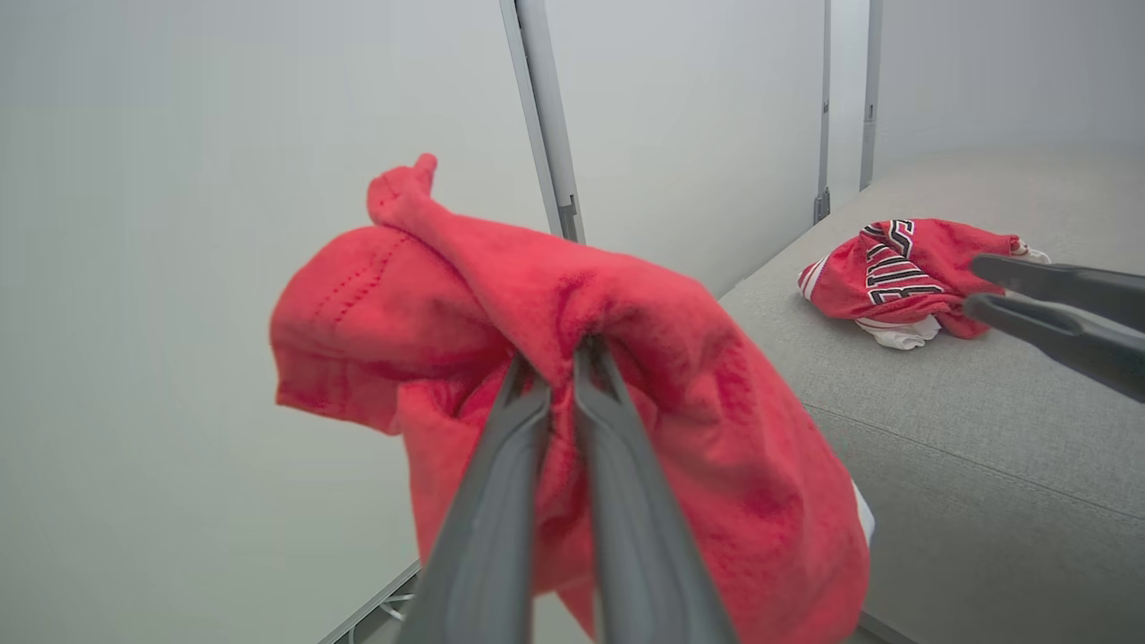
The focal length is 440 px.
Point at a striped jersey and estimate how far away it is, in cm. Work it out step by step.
Position in the image: (895, 268)
Edge pixels: (906, 351), (934, 219)
Span in the image = √((934 - 906)² + (351 - 219)²) = 135 px
True span ≈ 13.5 cm
Distance = focal length · true span / span in the image = 440 · 13.5 / 135 = 44.0 cm
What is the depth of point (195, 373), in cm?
43.4
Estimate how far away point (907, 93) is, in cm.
119.5
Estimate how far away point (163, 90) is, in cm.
37.6
